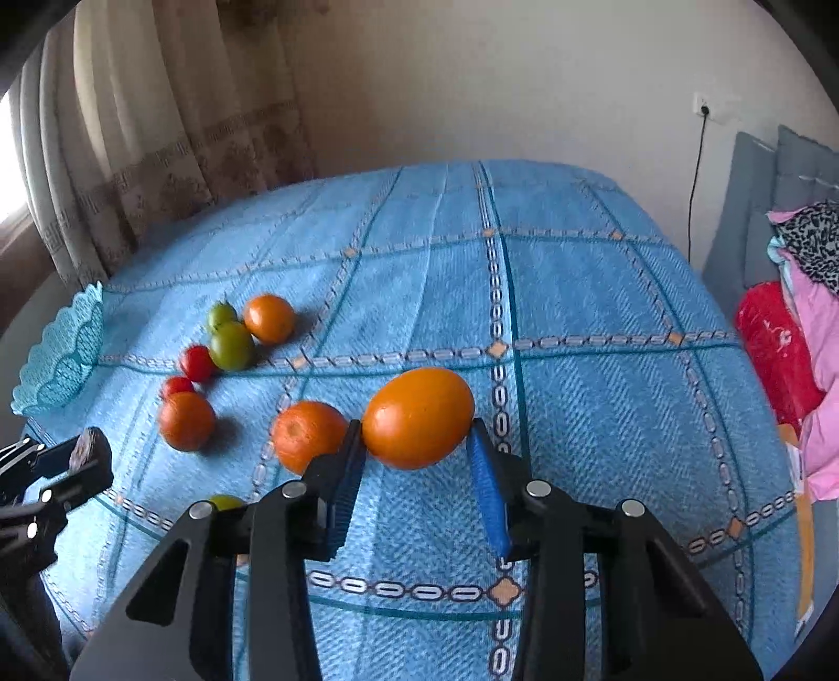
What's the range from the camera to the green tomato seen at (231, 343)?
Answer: The distance from the camera to the green tomato seen at (231, 343) is 193 millimetres.
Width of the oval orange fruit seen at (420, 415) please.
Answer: Measured across, the oval orange fruit seen at (420, 415) comes to 43 millimetres.
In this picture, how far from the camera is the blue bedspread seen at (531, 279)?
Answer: In this image, the depth of the blue bedspread seen at (531, 279) is roughly 220 millimetres.
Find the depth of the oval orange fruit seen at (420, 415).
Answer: The camera sees the oval orange fruit seen at (420, 415) at a depth of 109 millimetres.
